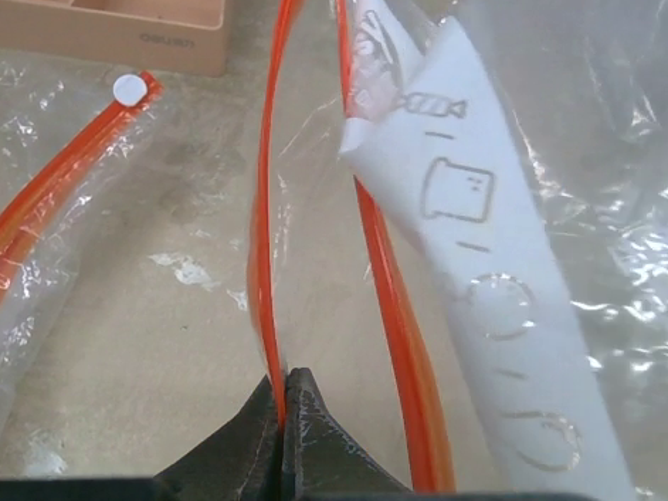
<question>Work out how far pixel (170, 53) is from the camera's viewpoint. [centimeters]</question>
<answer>33.4</answer>
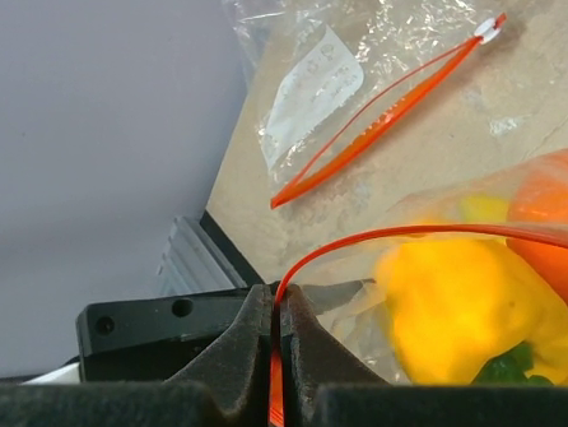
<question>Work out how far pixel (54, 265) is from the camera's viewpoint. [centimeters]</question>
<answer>63.5</answer>
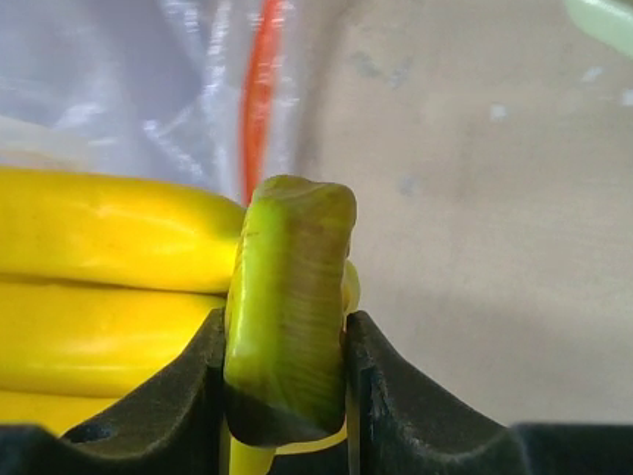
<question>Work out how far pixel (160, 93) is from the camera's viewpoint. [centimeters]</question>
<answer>65.3</answer>
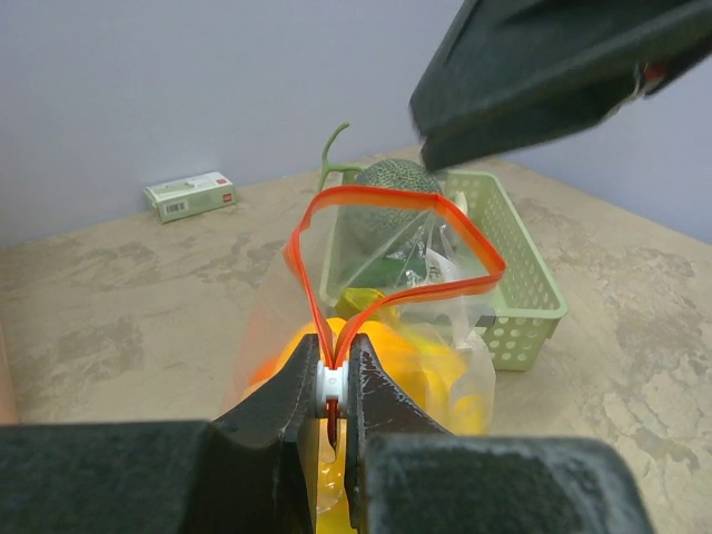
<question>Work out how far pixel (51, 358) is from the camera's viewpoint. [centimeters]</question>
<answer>39.8</answer>
